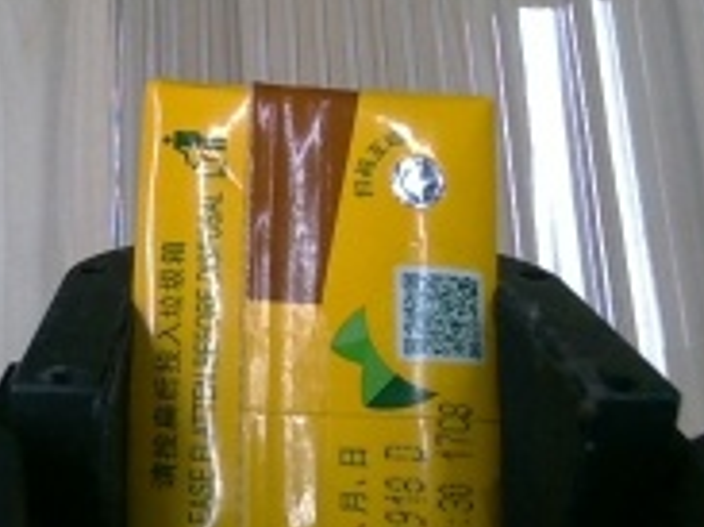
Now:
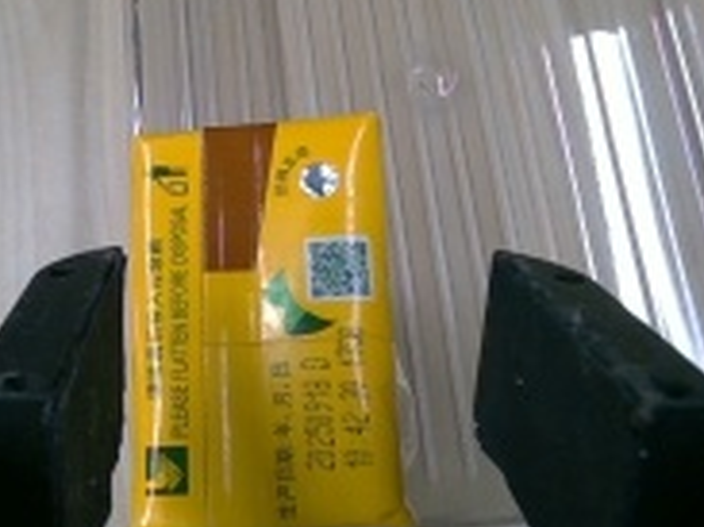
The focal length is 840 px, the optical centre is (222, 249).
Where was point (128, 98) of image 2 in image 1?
[99, 127]
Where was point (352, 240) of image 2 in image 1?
moved
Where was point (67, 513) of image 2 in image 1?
on the gripper
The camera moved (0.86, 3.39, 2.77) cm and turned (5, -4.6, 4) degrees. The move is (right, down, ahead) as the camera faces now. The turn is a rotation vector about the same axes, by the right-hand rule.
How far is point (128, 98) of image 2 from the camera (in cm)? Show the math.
Match in image 1: (99, 127)
Lens distortion: small
Without the rotation = (99, 127) rotated by (-5, 4.6, -4) degrees = (162, 208)
Shift in y = 208 - 98 = 110 px
Pixels from centre = 208 - 249 = -41 px
Depth = (focal length * move down - pixels from centre * move ahead) / shift = (840 * 3.39 - (-41) * 2.77) / 110 = (2847.6 - (-113.57)) / 110 = 2961.17 / 110 = 26.9 cm
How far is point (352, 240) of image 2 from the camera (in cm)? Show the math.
Match in image 1: it moved, so can't triangulate
Estimated depth ≈ 12.6 cm
